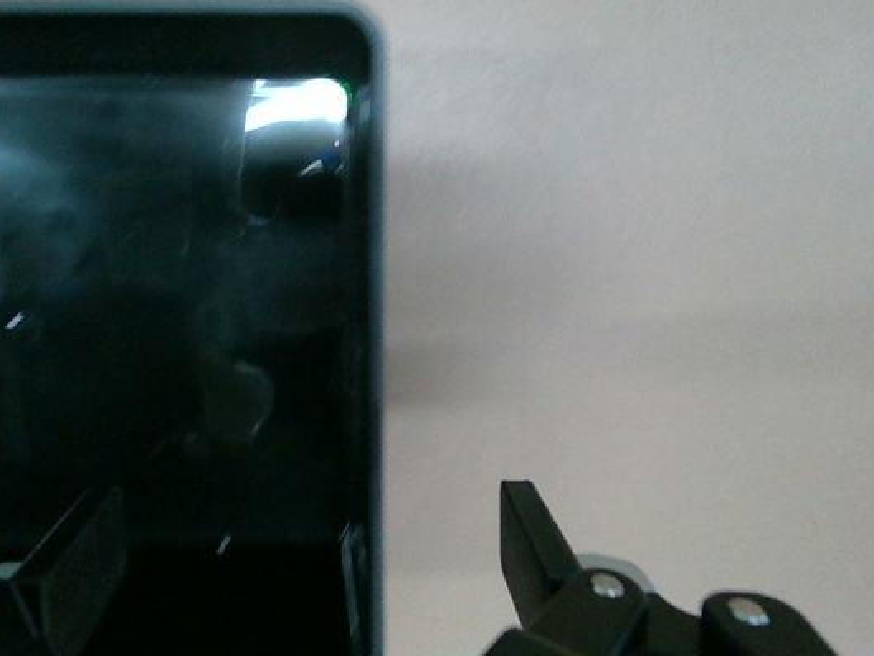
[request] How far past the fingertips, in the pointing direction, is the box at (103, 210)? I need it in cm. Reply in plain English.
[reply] Something like 13.5 centimetres.
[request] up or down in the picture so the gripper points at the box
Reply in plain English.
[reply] In the picture, up.
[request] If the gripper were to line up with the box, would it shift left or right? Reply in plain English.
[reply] left
